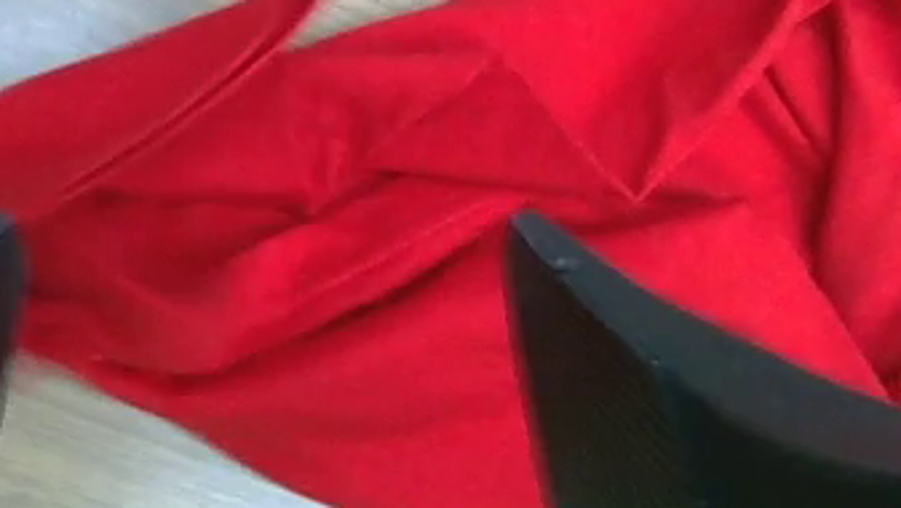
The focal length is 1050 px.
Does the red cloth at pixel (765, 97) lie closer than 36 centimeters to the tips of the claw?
Yes.

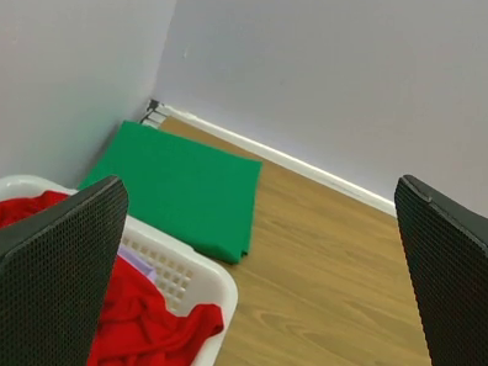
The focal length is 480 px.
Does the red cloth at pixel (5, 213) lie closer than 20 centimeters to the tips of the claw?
No.

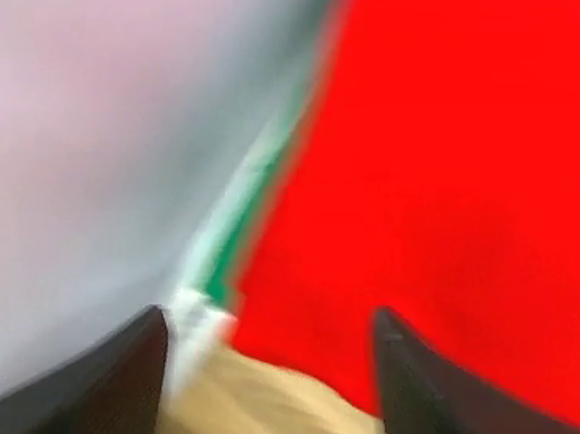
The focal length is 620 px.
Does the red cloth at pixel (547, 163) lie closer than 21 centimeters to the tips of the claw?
Yes.

